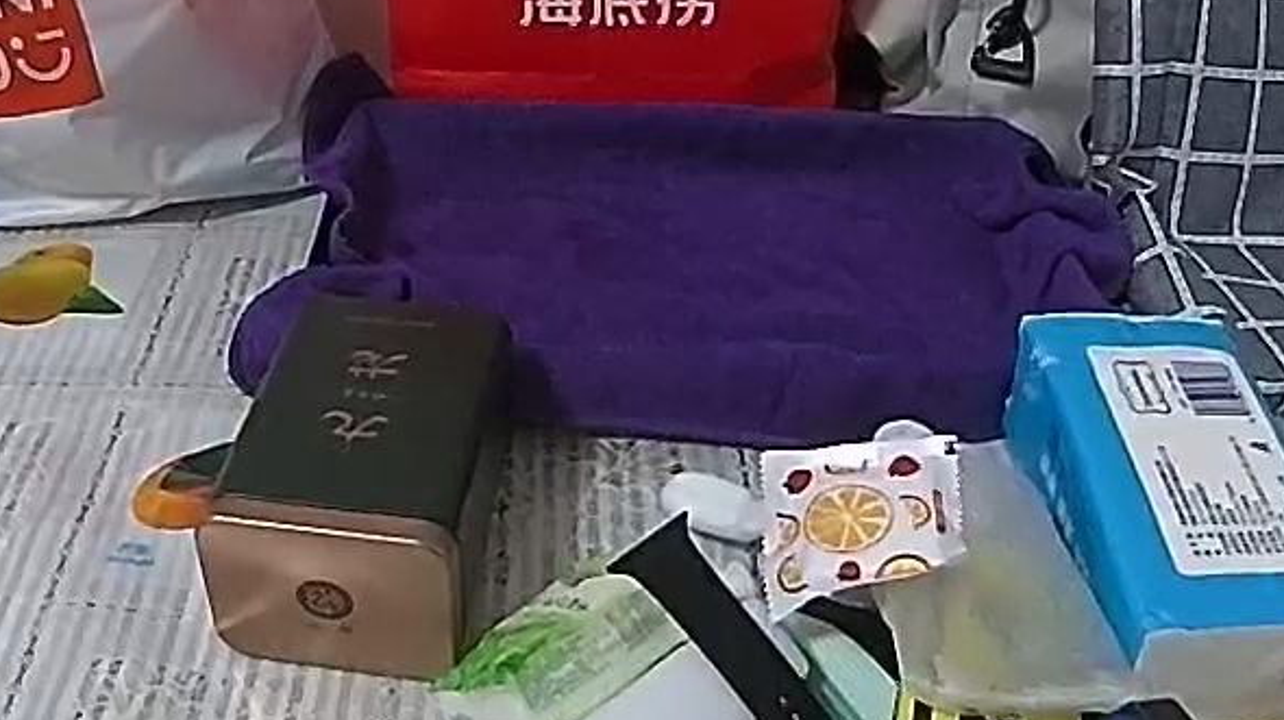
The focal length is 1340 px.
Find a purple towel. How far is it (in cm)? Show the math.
Location: (697, 251)
Edges: (317, 232), (1121, 308)
Size in pixels = sqrt((1121 - 317)^2 + (308 - 232)^2) = 808 px
Real size: about 34.5 cm
Depth = focal length * real size / size in pixels = 1340 * 34.5 / 808 = 57.2 cm
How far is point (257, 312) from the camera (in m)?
0.520
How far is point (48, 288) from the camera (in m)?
0.595
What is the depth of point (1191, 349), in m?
0.459
